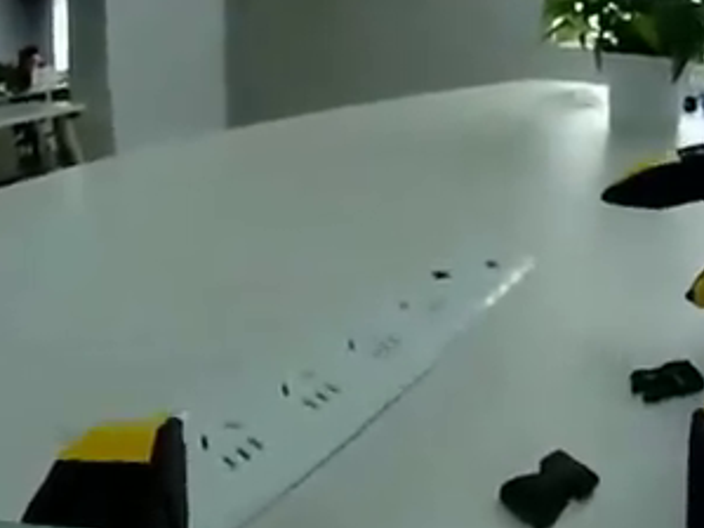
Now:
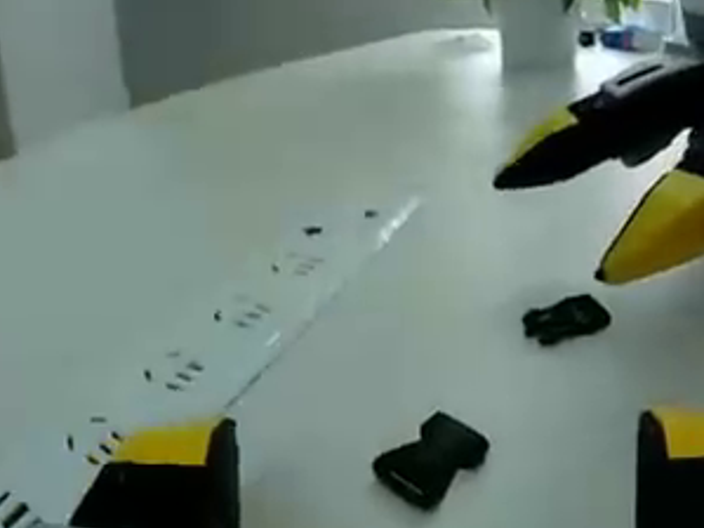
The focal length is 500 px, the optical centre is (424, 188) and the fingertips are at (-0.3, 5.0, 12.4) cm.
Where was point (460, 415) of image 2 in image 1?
[575, 454]
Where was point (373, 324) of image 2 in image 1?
[496, 366]
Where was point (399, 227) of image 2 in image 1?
[519, 280]
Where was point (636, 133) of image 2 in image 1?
out of view
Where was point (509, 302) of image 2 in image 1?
[618, 361]
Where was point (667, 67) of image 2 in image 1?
out of view
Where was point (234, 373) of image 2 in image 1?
[369, 397]
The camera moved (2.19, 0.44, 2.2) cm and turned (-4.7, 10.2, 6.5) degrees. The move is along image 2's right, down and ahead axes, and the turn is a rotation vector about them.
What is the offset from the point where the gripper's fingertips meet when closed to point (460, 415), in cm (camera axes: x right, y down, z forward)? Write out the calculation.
Match in image 1: (575, 454)
Lens distortion: too large to triangulate
Depth ≈ 14.3 cm
Right of the camera ≈ 1.1 cm
Down from the camera ≈ 7.0 cm
Offset = (right, down, depth) − fingertips = (1.1, 7.0, 14.3) − (-0.3, 5.0, 12.4) = (1.4, 2.0, 1.9) cm
Between the fingers? no
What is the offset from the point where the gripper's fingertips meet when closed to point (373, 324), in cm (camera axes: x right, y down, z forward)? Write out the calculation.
Match in image 1: (496, 366)
Lens distortion: too large to triangulate
Depth ≈ 19.0 cm
Right of the camera = (x − centre x) × depth / focal length = (373 − 424) × 19.0 / 500 = -1.9 cm
Down from the camera = (y − centre y) × depth / focal length = (324 − 188) × 19.0 / 500 = 5.2 cm
Offset = (right, down, depth) − fingertips = (-1.9, 5.2, 19.0) − (-0.3, 5.0, 12.4) = (-1.6, 0.2, 6.6) cm
Between the fingers? no
